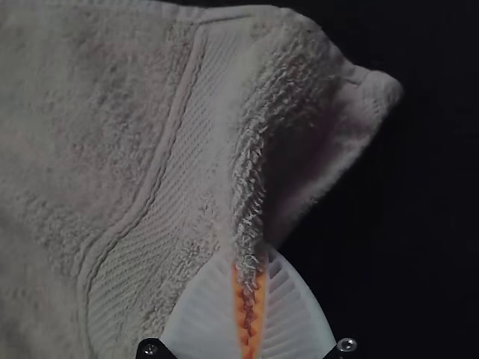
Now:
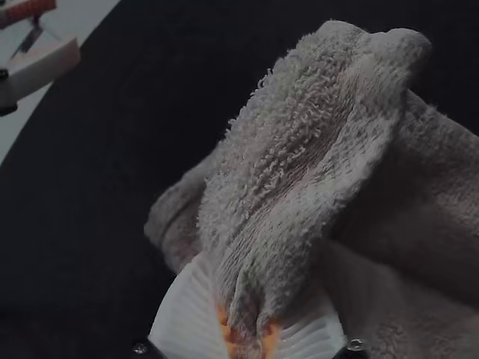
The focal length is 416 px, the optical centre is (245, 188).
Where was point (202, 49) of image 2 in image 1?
out of view
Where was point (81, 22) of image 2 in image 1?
out of view
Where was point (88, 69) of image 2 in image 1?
out of view
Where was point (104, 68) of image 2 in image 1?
out of view
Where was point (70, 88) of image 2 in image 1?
out of view
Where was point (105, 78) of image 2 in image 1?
out of view
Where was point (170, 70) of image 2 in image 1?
out of view
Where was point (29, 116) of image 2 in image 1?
out of view
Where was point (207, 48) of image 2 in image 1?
out of view
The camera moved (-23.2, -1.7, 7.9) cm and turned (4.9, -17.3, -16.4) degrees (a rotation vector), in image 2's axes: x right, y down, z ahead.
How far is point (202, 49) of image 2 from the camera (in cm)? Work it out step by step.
Match in image 1: out of view, so can't triangulate
Depth ≈ 26.6 cm
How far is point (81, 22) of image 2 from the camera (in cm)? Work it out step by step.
Match in image 1: out of view, so can't triangulate
Depth ≈ 39.6 cm
